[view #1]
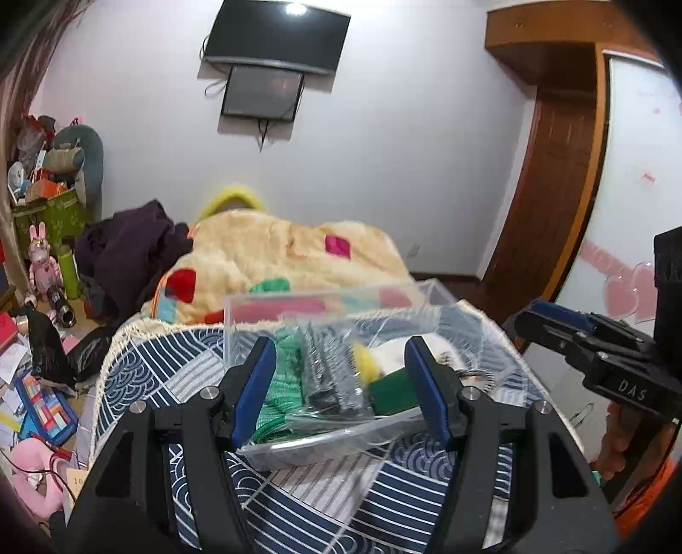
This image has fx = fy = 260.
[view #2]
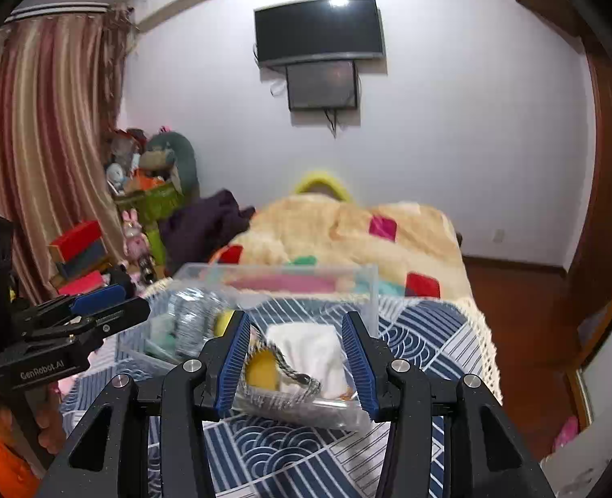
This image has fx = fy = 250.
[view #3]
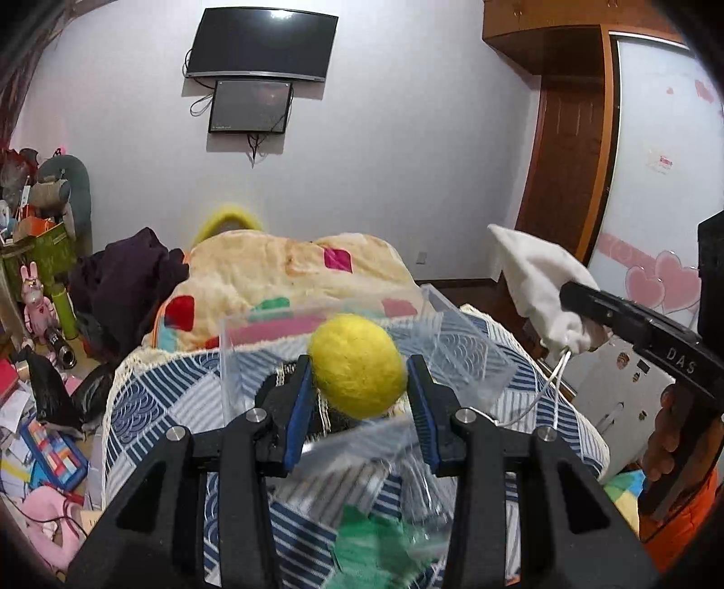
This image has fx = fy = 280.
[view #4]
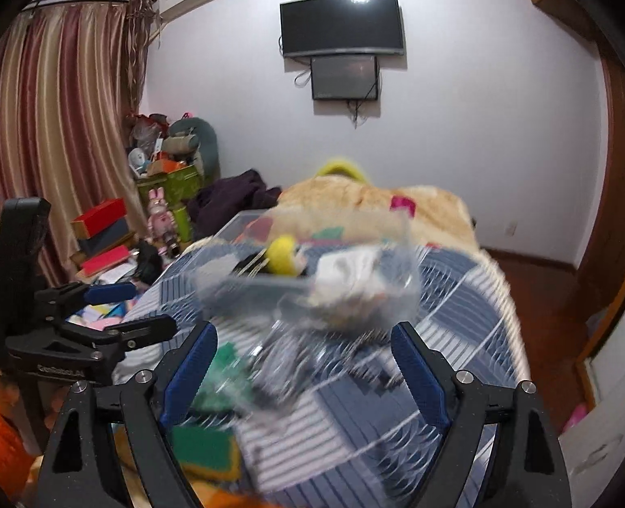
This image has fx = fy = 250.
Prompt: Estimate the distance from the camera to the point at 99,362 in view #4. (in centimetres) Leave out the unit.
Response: 8.1

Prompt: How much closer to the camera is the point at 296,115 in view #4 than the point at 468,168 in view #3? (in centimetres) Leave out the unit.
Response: 32.1

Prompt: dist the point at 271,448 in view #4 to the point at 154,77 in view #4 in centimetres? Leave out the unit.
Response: 249.9

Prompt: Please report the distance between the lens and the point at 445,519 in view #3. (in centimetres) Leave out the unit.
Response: 14.4

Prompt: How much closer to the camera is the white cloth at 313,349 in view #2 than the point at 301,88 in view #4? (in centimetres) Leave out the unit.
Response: 114.1

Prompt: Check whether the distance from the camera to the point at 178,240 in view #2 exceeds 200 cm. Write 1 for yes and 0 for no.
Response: 0

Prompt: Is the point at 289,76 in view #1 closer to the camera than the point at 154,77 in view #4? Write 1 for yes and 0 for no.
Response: 1

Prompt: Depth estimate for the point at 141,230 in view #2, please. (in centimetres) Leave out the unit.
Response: 96.4

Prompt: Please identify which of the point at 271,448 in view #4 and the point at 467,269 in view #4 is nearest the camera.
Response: point at 271,448 in view #4

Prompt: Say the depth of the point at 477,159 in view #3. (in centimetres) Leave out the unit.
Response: 175.6

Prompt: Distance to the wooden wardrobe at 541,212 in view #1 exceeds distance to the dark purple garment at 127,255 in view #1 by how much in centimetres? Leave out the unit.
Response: 115.3

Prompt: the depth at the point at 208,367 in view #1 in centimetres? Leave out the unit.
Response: 24.7

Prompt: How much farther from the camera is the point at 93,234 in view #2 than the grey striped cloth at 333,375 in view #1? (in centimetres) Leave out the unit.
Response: 67.6

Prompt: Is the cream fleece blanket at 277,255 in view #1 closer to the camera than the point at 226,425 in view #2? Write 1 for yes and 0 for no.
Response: 0

